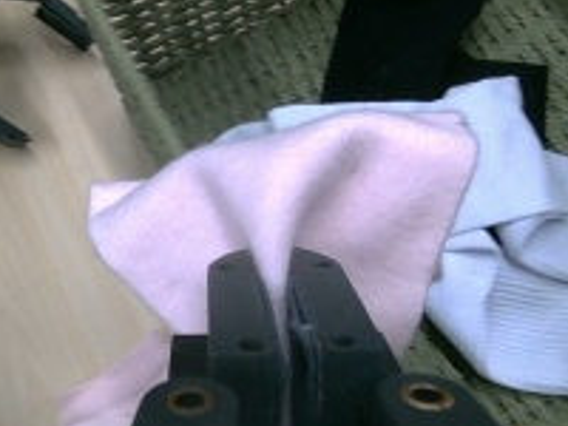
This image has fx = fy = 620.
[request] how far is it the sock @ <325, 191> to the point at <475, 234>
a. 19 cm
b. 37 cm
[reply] a
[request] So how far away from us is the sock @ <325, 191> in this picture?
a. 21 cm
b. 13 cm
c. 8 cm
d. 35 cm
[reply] b
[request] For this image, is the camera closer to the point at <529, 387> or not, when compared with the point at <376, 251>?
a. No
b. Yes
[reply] a
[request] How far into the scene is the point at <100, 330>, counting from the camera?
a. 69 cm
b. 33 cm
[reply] b
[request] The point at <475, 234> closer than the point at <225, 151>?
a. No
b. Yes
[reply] a
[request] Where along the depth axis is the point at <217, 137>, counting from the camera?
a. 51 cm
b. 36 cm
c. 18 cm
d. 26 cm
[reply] b
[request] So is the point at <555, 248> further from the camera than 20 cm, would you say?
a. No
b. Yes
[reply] b
